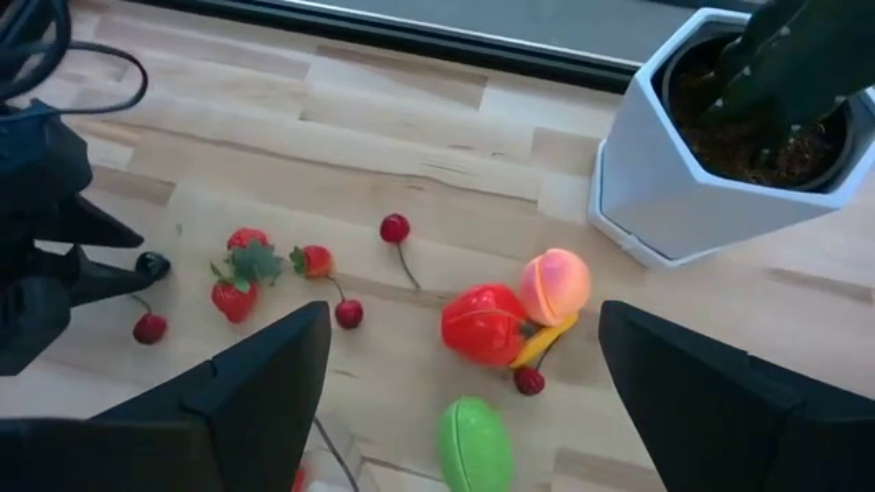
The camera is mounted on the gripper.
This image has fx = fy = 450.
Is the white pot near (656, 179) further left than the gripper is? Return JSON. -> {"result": false}
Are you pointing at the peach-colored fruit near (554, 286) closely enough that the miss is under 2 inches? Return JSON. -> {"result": false}
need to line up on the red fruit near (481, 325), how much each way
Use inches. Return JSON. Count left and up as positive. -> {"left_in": -0.8, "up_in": -4.2}
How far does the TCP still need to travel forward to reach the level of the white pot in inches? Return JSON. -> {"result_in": 6.8}
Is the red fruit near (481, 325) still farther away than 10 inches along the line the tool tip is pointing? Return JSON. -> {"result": false}
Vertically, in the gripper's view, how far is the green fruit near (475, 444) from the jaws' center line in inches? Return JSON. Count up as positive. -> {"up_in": -6.6}
